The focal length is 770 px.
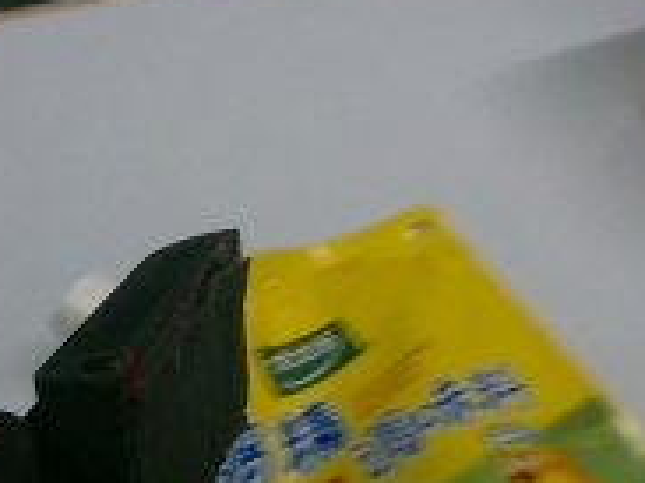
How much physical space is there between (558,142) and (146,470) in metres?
0.296

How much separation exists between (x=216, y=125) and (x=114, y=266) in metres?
0.086

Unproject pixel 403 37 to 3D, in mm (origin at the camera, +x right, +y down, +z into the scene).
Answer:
(42, -104, 390)

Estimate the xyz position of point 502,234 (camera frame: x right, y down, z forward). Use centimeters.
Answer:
(7.1, -0.3, 29.3)

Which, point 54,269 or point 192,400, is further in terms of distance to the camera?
point 54,269

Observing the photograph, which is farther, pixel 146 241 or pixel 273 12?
pixel 273 12

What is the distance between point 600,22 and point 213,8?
0.677 ft

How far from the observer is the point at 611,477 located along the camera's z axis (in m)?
0.201

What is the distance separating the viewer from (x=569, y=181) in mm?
314

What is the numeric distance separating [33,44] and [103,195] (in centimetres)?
11.6

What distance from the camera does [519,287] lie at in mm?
274

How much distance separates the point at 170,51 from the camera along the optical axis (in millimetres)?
377

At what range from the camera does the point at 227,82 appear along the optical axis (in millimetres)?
360

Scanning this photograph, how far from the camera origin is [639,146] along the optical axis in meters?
0.330

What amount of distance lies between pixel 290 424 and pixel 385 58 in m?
0.214

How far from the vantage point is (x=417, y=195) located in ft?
1.011

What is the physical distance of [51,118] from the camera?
0.341 m

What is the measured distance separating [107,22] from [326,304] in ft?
0.706

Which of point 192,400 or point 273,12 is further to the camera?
point 273,12

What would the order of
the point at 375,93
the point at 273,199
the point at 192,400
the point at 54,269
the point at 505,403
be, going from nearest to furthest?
the point at 192,400, the point at 505,403, the point at 54,269, the point at 273,199, the point at 375,93

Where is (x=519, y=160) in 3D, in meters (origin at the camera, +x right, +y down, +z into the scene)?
(0.085, -0.035, 0.323)

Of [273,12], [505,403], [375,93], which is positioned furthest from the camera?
[273,12]

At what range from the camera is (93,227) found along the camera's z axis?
29.6 cm
